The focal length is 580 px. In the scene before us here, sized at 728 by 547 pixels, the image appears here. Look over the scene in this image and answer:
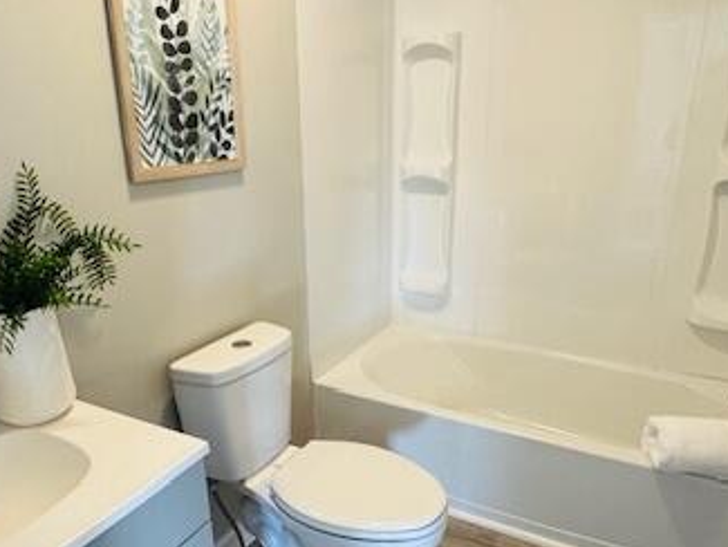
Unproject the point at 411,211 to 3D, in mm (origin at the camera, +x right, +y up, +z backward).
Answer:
(195, 264, -2586)

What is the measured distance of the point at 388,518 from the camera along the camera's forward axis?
1.36 m

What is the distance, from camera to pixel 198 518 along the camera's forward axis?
1.01m

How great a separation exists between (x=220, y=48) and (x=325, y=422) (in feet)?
4.42

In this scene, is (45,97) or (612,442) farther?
(612,442)

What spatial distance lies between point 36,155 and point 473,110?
1692 mm

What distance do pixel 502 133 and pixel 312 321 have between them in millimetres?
1053

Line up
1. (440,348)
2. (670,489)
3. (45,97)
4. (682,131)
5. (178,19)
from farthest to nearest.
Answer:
(440,348), (682,131), (670,489), (178,19), (45,97)

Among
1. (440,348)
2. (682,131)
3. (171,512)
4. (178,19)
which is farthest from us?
(440,348)

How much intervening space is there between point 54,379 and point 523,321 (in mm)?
1878

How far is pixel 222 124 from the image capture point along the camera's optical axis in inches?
61.5

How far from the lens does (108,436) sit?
3.34 ft

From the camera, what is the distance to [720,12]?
76.8 inches

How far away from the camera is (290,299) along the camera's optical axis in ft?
6.41

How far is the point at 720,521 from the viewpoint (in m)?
1.67

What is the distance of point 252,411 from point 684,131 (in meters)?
1.71

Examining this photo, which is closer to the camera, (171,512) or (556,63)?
(171,512)

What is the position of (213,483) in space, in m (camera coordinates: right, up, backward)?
(-0.46, -0.64, -1.69)

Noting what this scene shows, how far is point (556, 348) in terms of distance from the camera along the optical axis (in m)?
2.42

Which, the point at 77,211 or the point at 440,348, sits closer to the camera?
the point at 77,211

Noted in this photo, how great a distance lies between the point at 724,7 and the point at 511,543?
1.84 meters

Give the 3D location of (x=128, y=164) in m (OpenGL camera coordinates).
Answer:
(-0.55, 0.25, -1.33)

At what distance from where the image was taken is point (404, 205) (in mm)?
2585
